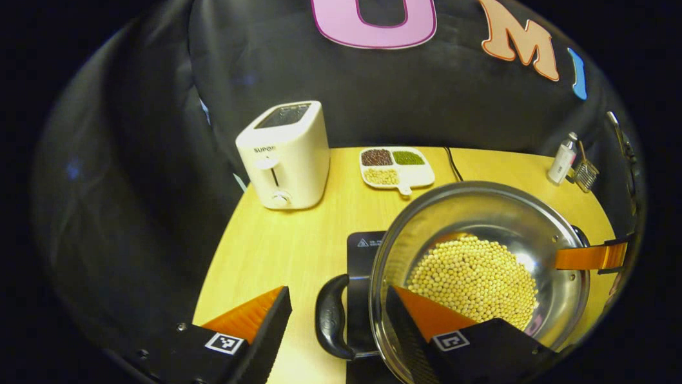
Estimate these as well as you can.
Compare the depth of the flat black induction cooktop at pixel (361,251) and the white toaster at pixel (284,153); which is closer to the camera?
Pretty sure it's the flat black induction cooktop.
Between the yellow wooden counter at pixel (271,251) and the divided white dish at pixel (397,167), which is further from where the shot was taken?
I'd go with the divided white dish.
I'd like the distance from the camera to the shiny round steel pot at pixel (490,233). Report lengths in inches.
8.1 inches, roughly.
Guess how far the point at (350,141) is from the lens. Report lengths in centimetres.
53.8 centimetres, roughly.
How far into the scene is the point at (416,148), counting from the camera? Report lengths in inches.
It's about 20.1 inches away.
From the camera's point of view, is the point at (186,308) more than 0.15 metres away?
Yes.
